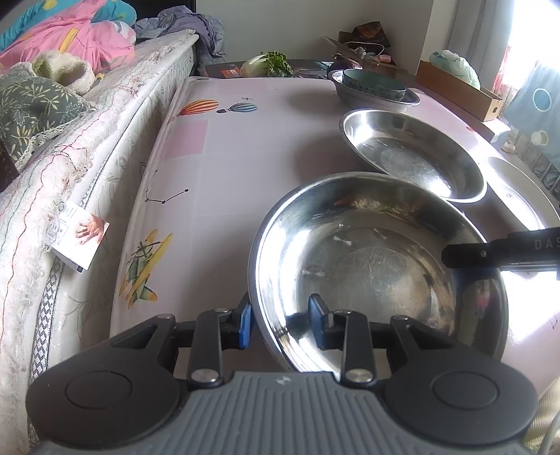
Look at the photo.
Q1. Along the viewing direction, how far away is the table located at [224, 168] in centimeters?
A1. From the viewpoint of this photo, the table located at [224, 168] is 26.7cm away.

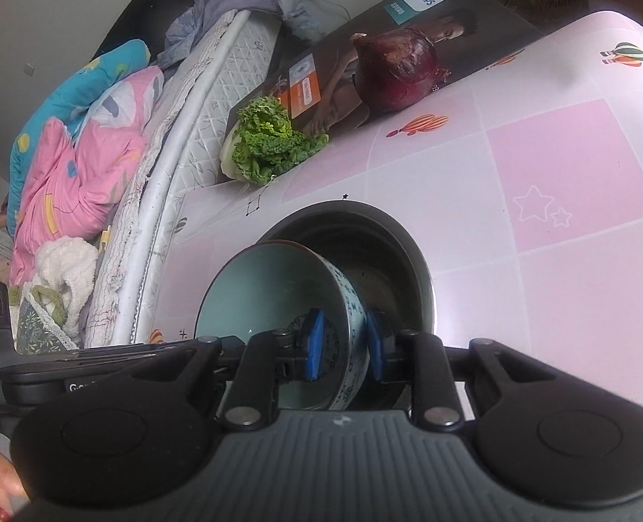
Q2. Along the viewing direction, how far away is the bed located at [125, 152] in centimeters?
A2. From the viewpoint of this photo, the bed located at [125, 152] is 69.3cm away.

